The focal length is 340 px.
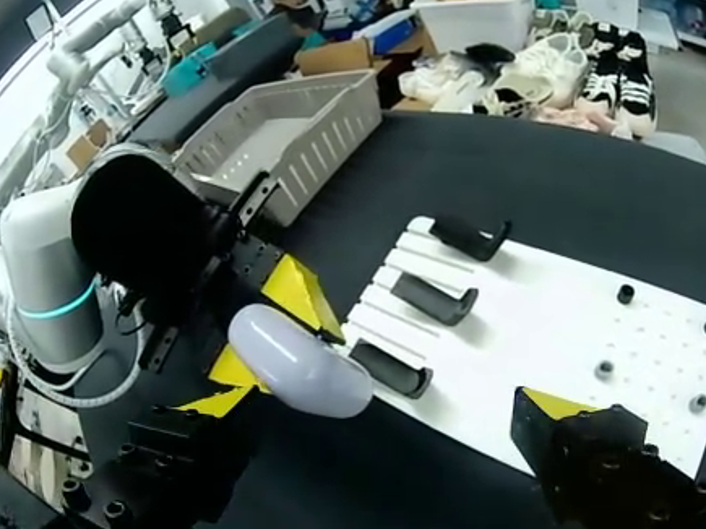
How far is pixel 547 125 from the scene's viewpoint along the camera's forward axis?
0.33 m

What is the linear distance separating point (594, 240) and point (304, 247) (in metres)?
0.29

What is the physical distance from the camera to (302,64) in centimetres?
149.6

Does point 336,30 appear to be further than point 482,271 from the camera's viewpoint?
Yes

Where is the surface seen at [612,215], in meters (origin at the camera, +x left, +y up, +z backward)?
(-0.227, 0.045, -0.236)

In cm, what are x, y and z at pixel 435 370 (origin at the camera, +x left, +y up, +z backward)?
(-5.8, -7.6, -23.0)

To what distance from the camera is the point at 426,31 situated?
180.9 centimetres

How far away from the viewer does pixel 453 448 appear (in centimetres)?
19.9

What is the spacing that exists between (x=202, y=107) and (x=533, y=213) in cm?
124.8

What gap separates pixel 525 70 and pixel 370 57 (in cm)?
84.4

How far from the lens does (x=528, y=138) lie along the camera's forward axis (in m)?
0.33

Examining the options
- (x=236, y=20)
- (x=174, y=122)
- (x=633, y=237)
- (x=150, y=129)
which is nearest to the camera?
(x=633, y=237)

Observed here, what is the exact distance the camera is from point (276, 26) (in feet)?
3.76

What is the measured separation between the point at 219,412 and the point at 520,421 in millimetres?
89

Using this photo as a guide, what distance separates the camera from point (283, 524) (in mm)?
210

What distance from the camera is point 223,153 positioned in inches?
24.47

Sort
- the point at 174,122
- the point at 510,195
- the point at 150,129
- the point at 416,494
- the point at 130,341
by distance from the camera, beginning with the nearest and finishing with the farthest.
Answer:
the point at 416,494 → the point at 510,195 → the point at 130,341 → the point at 174,122 → the point at 150,129

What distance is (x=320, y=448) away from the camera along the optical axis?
0.24 m

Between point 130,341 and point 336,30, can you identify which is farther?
point 336,30

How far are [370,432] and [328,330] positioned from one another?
0.465 ft

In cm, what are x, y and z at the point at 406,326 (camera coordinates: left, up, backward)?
(-4.1, -4.8, -25.9)

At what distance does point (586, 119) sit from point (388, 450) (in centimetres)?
68.7
